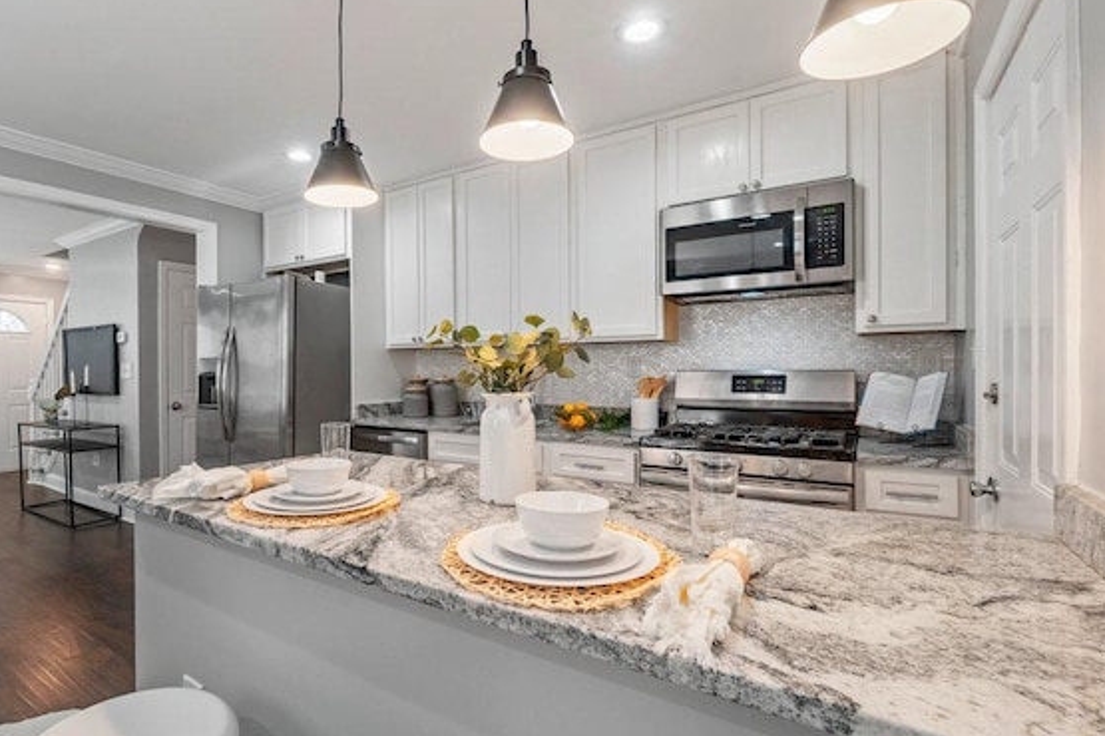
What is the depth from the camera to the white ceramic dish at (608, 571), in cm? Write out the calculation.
Edges: (456, 547), (660, 560)
True size across the view ≈ 32.4 cm
Size in the image = √((660 - 456)² + (560 - 547)²) = 204 px
Focal length ≈ 590 px
Distance = focal length × true size / size in the image = 590 × 32.4 / 204 = 93.7 cm
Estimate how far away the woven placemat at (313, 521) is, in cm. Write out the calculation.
Edges: (226, 514), (399, 504)
True size across the view ≈ 37.9 cm
Size in the image = √((399 - 226)² + (514 - 504)²) = 173 px
Distance = focal length × true size / size in the image = 590 × 37.9 / 173 = 129.3 cm
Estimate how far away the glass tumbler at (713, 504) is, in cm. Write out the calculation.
Edges: (711, 454), (711, 552)
True size across the view ≈ 16.8 cm
Size in the image = 552 - 454 = 98 px
Distance = focal length × true size / size in the image = 590 × 16.8 / 98 = 101.1 cm
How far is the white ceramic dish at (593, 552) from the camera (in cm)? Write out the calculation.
Edges: (495, 542), (621, 547)
True size across the view ≈ 20.5 cm
Size in the image = √((621 - 495)² + (547 - 542)²) = 126 px
Distance = focal length × true size / size in the image = 590 × 20.5 / 126 = 96.0 cm
